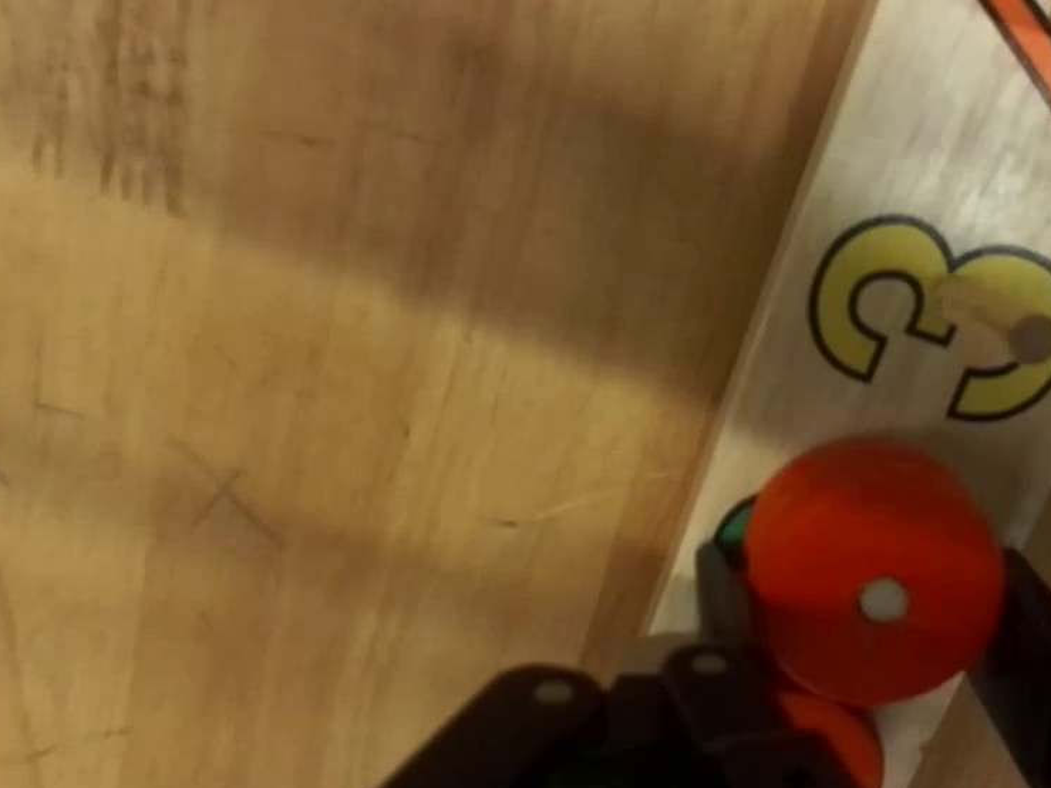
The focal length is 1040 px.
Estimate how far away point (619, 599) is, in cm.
18.3
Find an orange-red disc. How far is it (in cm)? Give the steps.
Pixel: (846, 529)
Edge pixels: (838, 439), (912, 698)
Span in the image = sqrt((912 - 838)^2 + (698 - 439)^2) = 269 px
True span: about 3.9 cm
Distance from the camera = focal length * true span / span in the image = 1040 * 3.9 / 269 = 15.1 cm
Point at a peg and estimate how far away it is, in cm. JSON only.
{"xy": [883, 599], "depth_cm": 14.7}
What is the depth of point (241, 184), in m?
0.158
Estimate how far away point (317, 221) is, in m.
0.160
